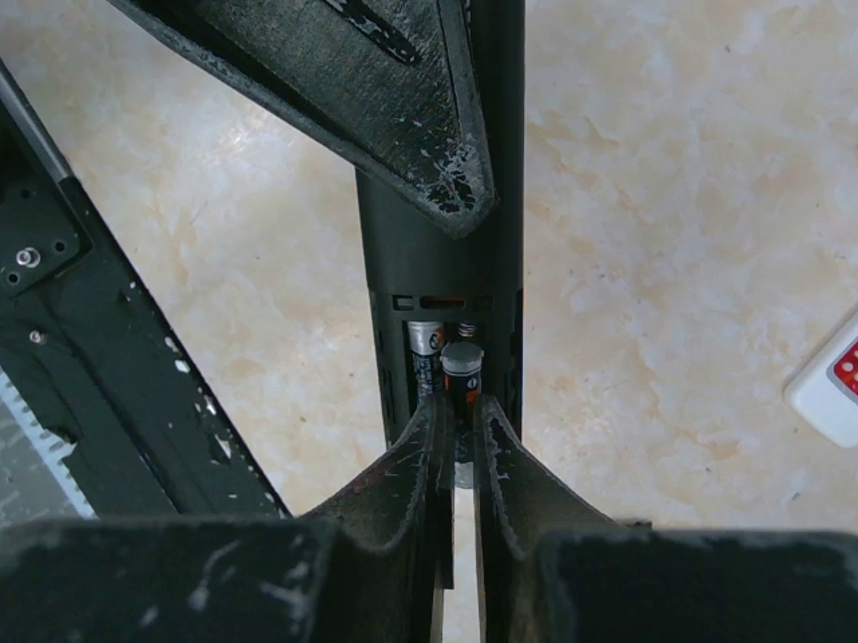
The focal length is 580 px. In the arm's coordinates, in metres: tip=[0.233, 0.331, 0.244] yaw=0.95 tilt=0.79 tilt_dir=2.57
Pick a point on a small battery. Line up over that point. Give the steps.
Small battery: at (460, 354)
Where the gripper would land: (486, 330)
Offset right in the image ≈ -0.001 m
Offset up in the image ≈ 0.014 m (measured in the arm's xy plane; from this camera angle, the point appears below the landing spot)
Image right, in the arm's axes = (cos(yaw), sin(yaw)) = (cos(0.95), sin(0.95)) = (0.582, 0.813)
Image up, in the arm's axes = (-sin(yaw), cos(yaw)) = (-0.813, 0.582)
Move = offset right × image right + offset up × image up = -0.001 × (0.582, 0.813) + 0.014 × (-0.813, 0.582) = (-0.012, 0.007) m
New position = tip + move = (0.233, 0.331) + (-0.012, 0.007) = (0.221, 0.338) m
Length of the move = √((-0.012)² + 0.007²) = 0.014 m
Lined up before the move (within 0.02 m)? 0.014 < 0.02, so yes
